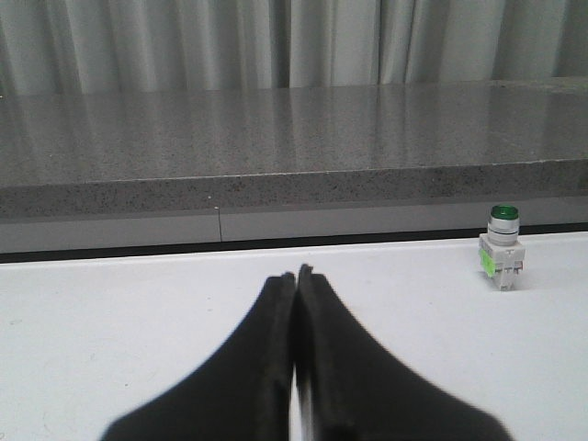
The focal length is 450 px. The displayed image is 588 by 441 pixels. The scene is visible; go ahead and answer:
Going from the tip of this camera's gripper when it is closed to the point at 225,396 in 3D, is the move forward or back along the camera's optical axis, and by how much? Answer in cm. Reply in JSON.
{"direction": "back", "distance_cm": 5.4}

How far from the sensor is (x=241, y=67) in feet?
3.449

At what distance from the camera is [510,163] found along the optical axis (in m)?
0.506

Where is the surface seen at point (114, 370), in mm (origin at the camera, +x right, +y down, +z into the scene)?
(-142, 133, 359)

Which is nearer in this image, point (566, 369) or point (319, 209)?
point (566, 369)

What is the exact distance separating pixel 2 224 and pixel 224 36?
66.1cm

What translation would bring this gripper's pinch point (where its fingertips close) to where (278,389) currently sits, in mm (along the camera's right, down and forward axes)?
(-2, -7, -52)

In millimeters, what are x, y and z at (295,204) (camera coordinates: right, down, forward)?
(1, 3, 515)

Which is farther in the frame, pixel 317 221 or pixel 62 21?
pixel 62 21

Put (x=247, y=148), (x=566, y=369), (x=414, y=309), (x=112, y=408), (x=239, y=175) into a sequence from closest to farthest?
1. (x=112, y=408)
2. (x=566, y=369)
3. (x=414, y=309)
4. (x=239, y=175)
5. (x=247, y=148)

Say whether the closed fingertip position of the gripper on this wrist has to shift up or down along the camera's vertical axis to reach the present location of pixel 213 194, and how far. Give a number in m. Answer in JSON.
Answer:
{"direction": "up", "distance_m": 0.042}

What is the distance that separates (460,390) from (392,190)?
233mm

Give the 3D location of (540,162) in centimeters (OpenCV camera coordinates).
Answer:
(27.3, -4.4, 50.7)

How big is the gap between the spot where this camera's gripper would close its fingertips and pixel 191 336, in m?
0.304

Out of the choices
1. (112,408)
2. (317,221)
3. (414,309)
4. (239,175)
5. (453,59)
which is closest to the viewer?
(112,408)

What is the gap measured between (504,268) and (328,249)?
0.187m

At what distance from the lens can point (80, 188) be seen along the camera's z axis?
1.592 feet

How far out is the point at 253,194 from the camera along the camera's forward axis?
50.4cm

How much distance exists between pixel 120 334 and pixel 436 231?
0.363m

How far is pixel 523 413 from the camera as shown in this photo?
12.47 inches

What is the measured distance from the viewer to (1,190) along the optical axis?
47.9 centimetres

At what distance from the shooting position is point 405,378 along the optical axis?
6.7cm

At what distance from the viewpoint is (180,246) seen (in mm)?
538

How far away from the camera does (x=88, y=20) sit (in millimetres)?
994

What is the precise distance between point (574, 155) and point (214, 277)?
427 mm

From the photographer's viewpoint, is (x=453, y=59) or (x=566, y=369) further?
(x=453, y=59)

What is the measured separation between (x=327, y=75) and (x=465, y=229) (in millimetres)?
627
